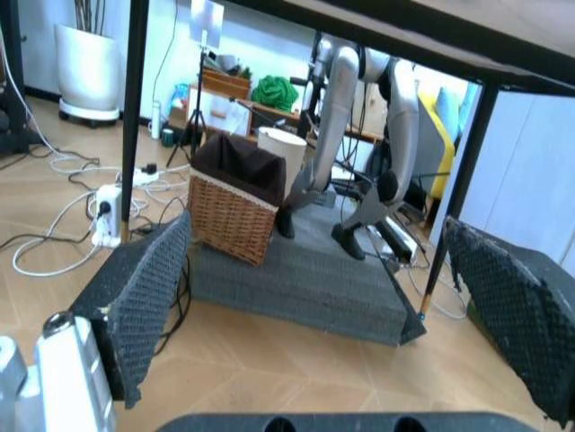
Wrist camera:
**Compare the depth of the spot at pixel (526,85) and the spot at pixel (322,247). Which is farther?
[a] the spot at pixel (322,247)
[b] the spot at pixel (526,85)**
a

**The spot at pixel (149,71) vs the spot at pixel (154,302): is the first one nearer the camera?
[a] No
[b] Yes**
a

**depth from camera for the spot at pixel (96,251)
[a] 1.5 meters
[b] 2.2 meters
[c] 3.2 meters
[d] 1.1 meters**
d

